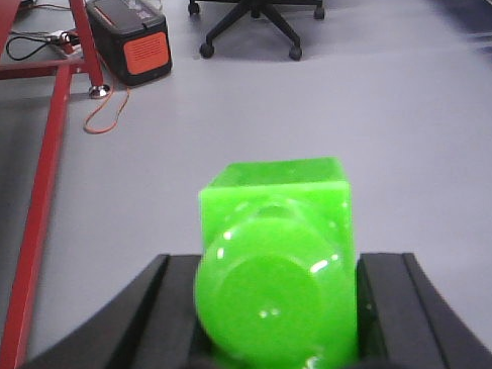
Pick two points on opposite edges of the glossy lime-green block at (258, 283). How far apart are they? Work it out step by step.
Actual span ≈ 2.9 cm
Opposite edges: (196, 285), (354, 282)
Span in the image = √((354 - 196)² + (285 - 282)²) = 158 px
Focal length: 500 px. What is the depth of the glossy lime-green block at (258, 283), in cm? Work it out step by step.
Distance = focal length · actual span / span in the image = 500 · 2.9 / 158 = 9.2 cm
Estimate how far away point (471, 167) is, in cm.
167.7
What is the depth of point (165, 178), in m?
1.596
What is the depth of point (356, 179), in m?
1.612
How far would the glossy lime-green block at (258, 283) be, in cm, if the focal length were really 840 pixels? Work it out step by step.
Distance = focal length · actual span / span in the image = 840 · 2.9 / 158 = 15.4 cm
